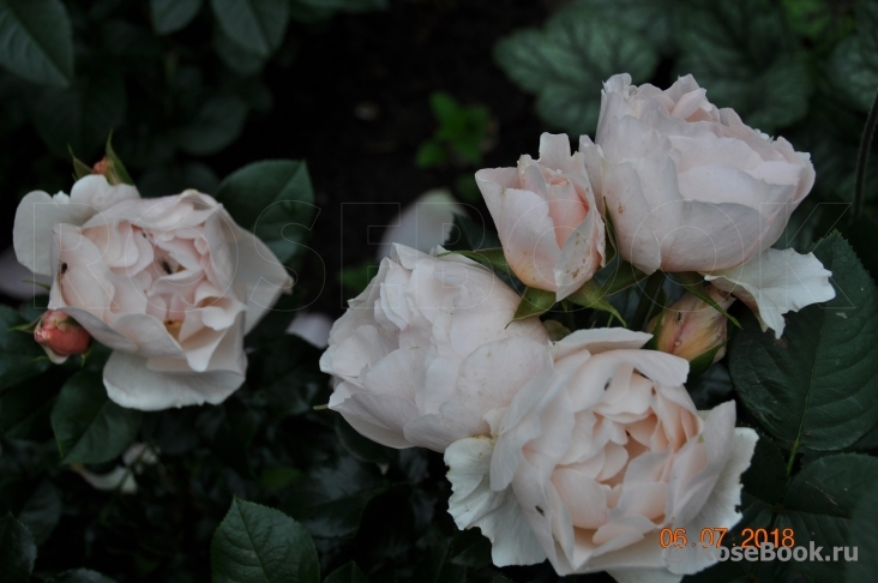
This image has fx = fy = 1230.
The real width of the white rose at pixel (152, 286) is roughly 0.101 m.
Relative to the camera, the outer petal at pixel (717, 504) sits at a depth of 0.349 m.
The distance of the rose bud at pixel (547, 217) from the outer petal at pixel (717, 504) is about 0.096 m.
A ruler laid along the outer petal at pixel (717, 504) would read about 0.045 m.
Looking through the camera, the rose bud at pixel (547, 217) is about 0.365 m away.
